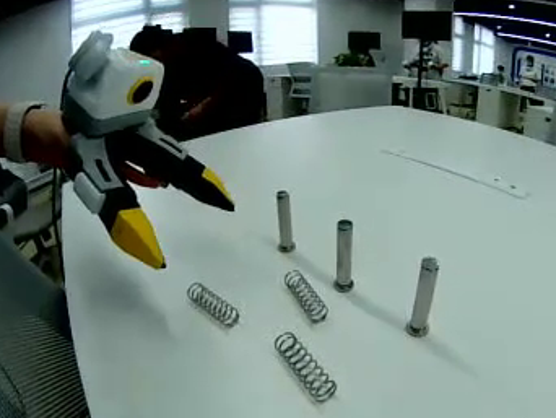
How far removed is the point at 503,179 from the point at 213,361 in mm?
535

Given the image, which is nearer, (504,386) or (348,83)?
(504,386)

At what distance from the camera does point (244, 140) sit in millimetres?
799

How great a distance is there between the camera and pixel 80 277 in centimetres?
33.2

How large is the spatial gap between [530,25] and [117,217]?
7.738 meters

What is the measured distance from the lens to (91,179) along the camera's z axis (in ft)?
0.765

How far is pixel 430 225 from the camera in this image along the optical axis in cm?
36.2

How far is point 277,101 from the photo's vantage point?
4.306 metres

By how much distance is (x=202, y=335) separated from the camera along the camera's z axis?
0.238 m

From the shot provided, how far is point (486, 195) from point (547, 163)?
369 millimetres

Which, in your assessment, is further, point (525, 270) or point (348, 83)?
point (348, 83)

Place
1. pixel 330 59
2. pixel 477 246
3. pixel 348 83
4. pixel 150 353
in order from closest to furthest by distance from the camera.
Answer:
pixel 150 353 < pixel 477 246 < pixel 348 83 < pixel 330 59

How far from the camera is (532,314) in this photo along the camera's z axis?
0.213 meters

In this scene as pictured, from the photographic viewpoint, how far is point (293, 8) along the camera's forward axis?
479.3 cm

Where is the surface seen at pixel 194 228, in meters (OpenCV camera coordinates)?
(-0.101, 0.021, 0.404)

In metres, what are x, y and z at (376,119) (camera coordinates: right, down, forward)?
(0.282, -0.275, 0.976)

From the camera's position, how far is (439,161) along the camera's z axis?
1.902ft

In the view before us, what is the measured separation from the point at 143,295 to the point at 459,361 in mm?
267

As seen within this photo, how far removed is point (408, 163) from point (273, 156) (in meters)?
0.248

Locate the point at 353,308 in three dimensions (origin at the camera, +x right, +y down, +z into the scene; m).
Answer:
(0.058, 0.076, 0.250)

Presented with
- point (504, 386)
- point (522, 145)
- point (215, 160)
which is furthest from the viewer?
point (522, 145)

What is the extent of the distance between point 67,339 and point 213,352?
196 millimetres
